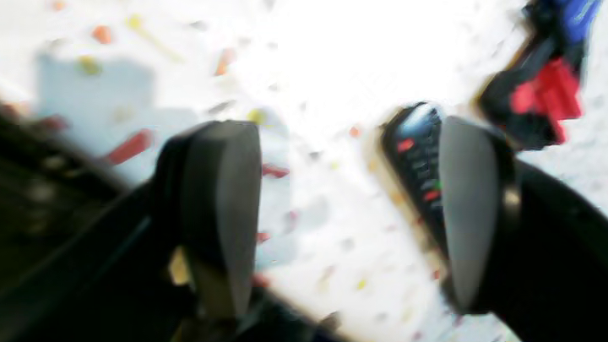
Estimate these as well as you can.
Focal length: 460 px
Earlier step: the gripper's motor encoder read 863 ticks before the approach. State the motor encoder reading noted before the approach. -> 863 ticks
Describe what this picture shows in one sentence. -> A blurry close-up shows two dark gripper fingers over a white surface with colourful specks, with a black remote-like object by the right finger and a black, red and blue object at the upper right.
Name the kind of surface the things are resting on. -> A white surface with multicoloured specks
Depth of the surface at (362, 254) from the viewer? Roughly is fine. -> 294 millimeters
